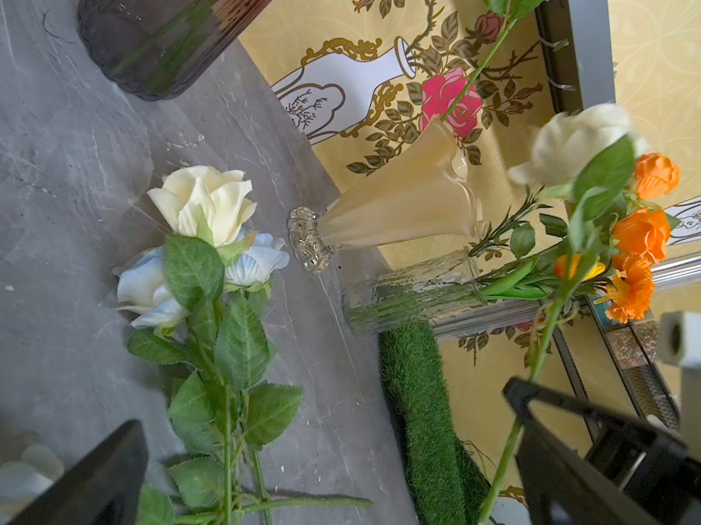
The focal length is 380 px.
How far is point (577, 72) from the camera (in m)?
0.43
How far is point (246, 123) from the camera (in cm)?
50.1
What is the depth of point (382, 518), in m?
0.48
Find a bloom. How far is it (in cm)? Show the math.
Pixel: (200, 192)
Endpoints: (184, 168), (235, 239)
Apparent size = √((235 − 184)² + (239 − 168)²) = 87 px
True size ≈ 6.1 cm
Distance = focal length × true size / apparent size = 380 × 6.1 / 87 = 26.6 cm
